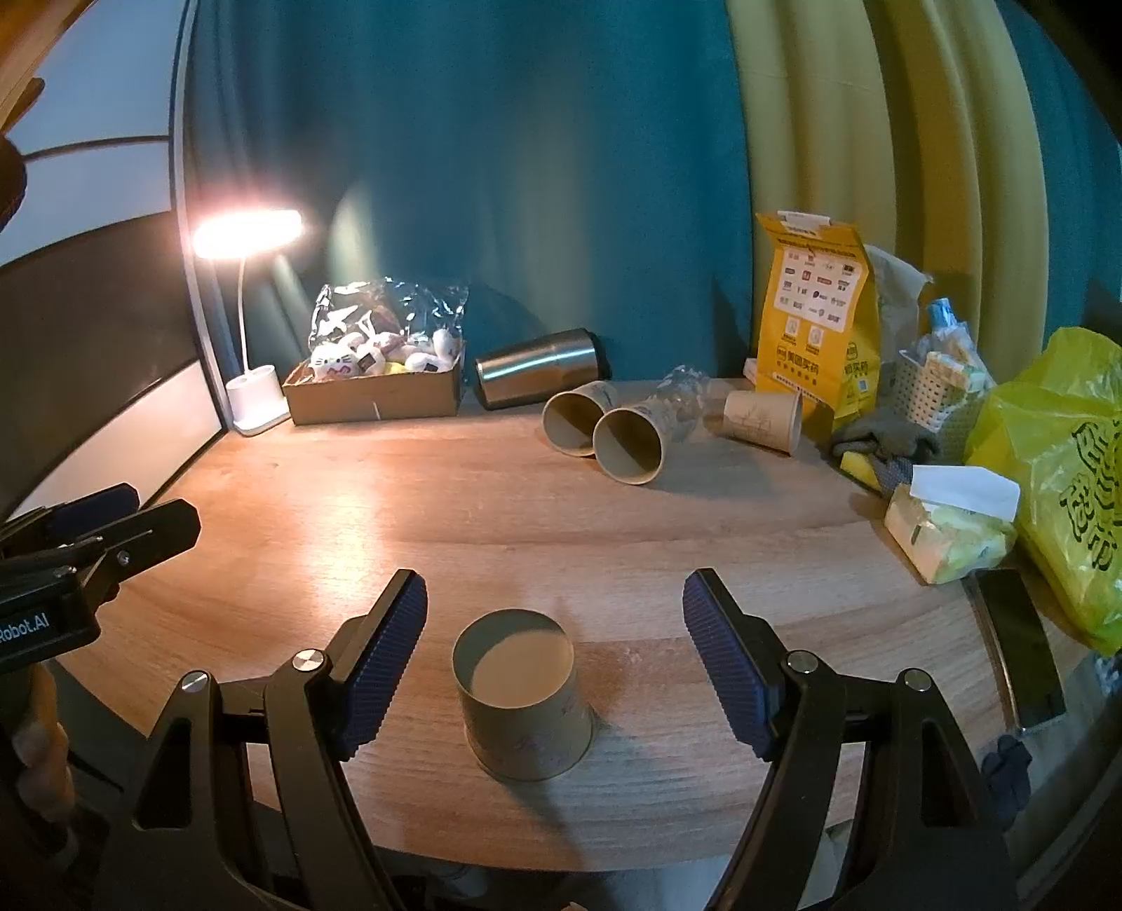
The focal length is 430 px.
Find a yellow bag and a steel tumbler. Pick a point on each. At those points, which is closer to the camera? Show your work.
Yellow bag: at (818, 316), depth ≈ 40.8 cm
Steel tumbler: at (537, 368), depth ≈ 54.6 cm
Depths: 40.8 < 54.6
Answer: yellow bag
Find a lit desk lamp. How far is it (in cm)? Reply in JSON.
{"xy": [246, 232], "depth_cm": 40.6}
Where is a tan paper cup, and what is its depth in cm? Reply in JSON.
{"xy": [523, 694], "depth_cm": 15.7}
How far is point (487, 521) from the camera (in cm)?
37.7
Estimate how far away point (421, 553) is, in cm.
34.3
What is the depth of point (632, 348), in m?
0.623
